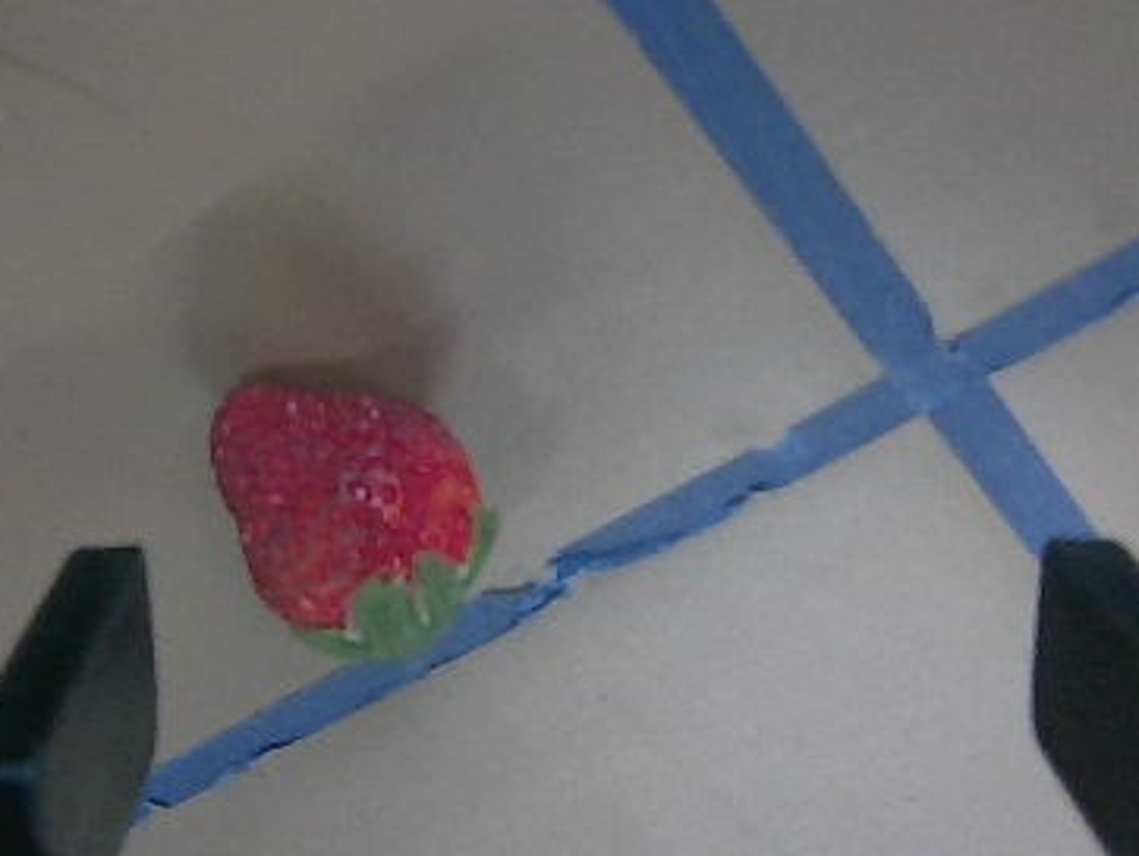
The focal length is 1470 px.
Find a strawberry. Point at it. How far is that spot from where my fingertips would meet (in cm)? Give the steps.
Where the fingertips would meet: pixel (587, 579), depth ~ 15.9 cm
Strawberry: pixel (353, 495), depth ~ 17.8 cm
Ahead = object depth - fingertip depth = 17.8 - 15.9 = 1.9 cm
Right of the fingertips ~ -2.7 cm
Down from the fingertips ~ -0.6 cm
Straight-line distance = sqrt(ahead**2 + right**2 + down**2) = sqrt(1.9**2 + (-2.7)**2 + (-0.6)**2) = 3.4 cm
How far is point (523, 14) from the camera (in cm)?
16.7
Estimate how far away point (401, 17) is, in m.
0.166
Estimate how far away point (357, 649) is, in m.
0.182
